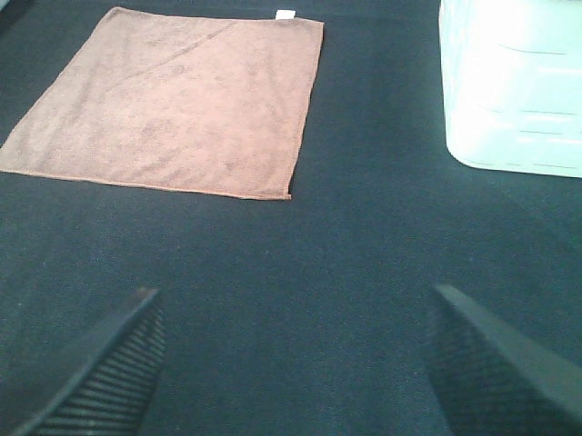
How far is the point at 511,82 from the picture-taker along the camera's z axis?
380mm

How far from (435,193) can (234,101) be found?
10.00 inches

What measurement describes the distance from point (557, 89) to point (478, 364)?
35.8 centimetres

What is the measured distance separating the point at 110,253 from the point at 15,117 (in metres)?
0.244

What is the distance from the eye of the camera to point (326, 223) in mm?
425

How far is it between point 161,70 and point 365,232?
1.130 ft

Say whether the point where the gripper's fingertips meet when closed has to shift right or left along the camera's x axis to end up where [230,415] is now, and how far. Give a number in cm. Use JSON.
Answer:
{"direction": "left", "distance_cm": 4.3}

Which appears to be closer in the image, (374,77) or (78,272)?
(78,272)

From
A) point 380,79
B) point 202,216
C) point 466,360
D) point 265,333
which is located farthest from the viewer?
point 380,79

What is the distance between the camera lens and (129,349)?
9.6 centimetres

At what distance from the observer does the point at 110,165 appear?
48.1cm

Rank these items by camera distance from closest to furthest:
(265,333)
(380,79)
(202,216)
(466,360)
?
(466,360), (265,333), (202,216), (380,79)

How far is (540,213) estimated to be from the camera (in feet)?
1.392

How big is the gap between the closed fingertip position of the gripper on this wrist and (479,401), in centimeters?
4.8

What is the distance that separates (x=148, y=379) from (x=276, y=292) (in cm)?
27.7

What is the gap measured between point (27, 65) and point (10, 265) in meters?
0.312

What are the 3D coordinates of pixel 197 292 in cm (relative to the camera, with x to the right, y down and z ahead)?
(-7.9, 7.6, 38.6)

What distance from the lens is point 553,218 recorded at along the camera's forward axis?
1.381ft

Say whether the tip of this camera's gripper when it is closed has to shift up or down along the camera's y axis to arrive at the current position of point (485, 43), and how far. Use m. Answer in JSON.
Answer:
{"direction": "up", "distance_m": 0.162}

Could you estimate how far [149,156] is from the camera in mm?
488

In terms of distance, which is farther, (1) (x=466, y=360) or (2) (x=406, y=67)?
(2) (x=406, y=67)

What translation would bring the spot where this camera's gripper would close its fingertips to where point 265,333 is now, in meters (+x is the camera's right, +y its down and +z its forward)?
(-0.021, 0.073, 0.241)

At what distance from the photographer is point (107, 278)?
39.7 cm

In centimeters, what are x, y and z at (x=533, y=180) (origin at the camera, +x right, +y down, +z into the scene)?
(23.7, -2.2, 45.0)

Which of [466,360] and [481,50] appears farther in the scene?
[481,50]

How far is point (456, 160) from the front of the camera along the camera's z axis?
469mm

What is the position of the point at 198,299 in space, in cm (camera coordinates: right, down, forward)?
(-7.7, 8.1, 38.1)
